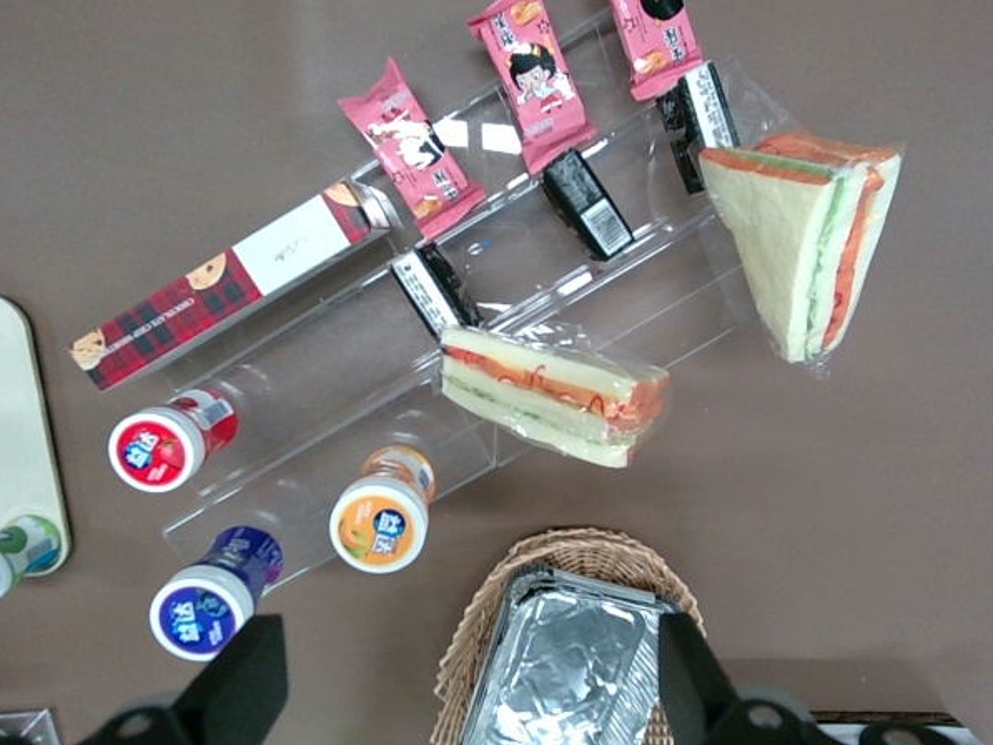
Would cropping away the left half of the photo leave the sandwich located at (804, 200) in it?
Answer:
yes
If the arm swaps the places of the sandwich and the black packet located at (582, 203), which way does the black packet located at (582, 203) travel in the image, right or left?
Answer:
right
